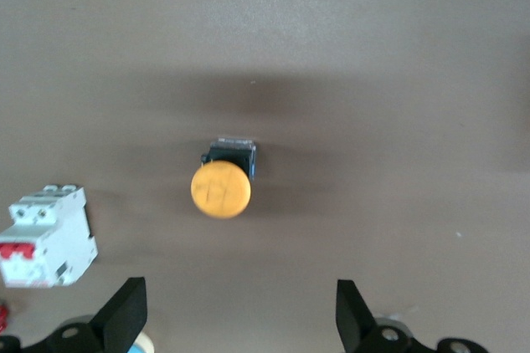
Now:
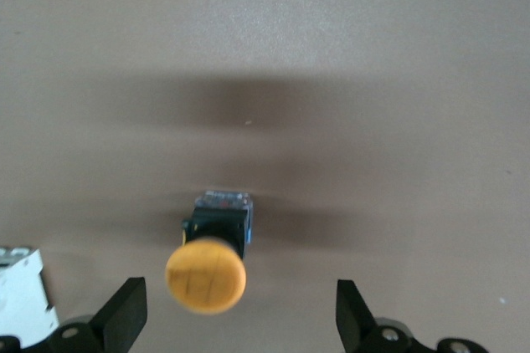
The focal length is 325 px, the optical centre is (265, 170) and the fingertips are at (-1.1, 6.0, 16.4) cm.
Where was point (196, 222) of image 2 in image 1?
[212, 156]
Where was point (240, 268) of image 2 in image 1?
[247, 181]
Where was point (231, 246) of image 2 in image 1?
[240, 168]
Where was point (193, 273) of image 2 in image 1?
[212, 184]
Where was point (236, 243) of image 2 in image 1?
[243, 169]
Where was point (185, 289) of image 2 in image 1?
[206, 197]
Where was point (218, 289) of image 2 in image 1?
[230, 197]
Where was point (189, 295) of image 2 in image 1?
[209, 202]
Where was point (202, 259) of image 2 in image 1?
[218, 173]
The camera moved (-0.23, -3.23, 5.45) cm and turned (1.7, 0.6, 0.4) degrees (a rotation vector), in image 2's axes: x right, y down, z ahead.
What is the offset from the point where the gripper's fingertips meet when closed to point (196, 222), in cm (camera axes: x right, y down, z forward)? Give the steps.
Match in image 1: (212, 156)
Lens distortion: small
With the camera's turn undone = (212, 156) rotated by (-1.7, -0.6, -0.4) degrees = (208, 166)
Parallax in y = 166 - 222 = -56 px
Pixels from centre = 166 - 170 = -4 px
Depth = (focal length * move down - pixels from centre * move ahead) / parallax = (325 * (-3.23) - (-4) * 5.45) / (-56) = (-1049.75 - (-21.8)) / (-56) = -1027.95 / (-56) = 18.4 cm
Right of the camera = (x - centre x) * depth / focal length = (196 - 265) * 18.4 / 325 = -3.9 cm
Down from the camera = (y - centre y) * depth / focal length = (222 - 170) * 18.4 / 325 = 2.9 cm
Offset = (right, down, depth) - fingertips = (-3.9, 2.9, 18.4) - (-1.1, 6.0, 16.4) = (-2.8, -3.1, 2.0) cm
If I closed now, would that point be between the fingertips? no
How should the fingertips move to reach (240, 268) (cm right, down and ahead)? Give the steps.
Match in image 1: (247, 181)
Lens distortion: small
With the camera's turn undone = (247, 181) rotated by (-1.7, -0.6, -0.4) degrees = (244, 191)
Parallax in y = 191 - 268 = -77 px
Pixels from centre = 191 - 170 = 21 px
Depth = (focal length * move down - pixels from centre * move ahead) / parallax = (325 * (-3.23) - 21 * 5.45) / (-77) = (-1049.75 - 114.45) / (-77) = -1164.2 / (-77) = 15.1 cm
Right of the camera = (x - centre x) * depth / focal length = (240 - 265) * 15.1 / 325 = -1.2 cm
Down from the camera = (y - centre y) * depth / focal length = (268 - 170) * 15.1 / 325 = 4.6 cm
Offset = (right, down, depth) - fingertips = (-1.2, 4.6, 15.1) - (-1.1, 6.0, 16.4) = (-0.1, -1.4, -1.3) cm
If I closed now, would that point be between the fingertips? maybe
